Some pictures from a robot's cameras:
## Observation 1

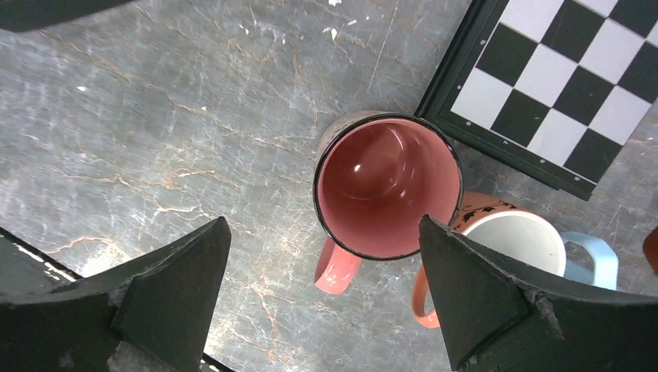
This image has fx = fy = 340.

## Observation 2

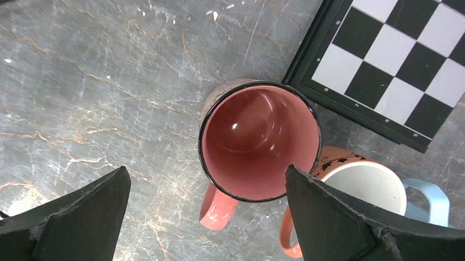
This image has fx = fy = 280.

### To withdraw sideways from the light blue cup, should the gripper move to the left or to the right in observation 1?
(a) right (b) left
b

